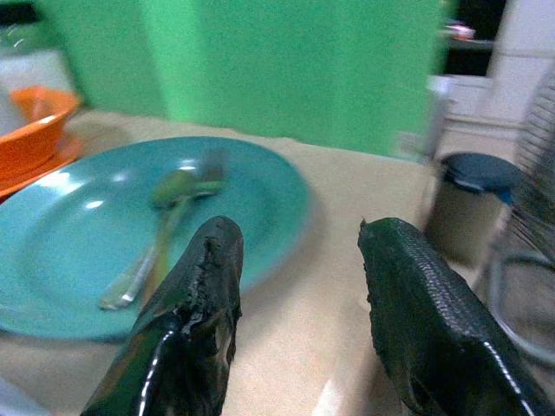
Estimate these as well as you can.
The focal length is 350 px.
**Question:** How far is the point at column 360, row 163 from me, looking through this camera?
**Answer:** 35.1 cm

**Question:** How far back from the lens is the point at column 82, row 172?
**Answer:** 30.5 cm

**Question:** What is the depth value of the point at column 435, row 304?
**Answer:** 6.2 cm

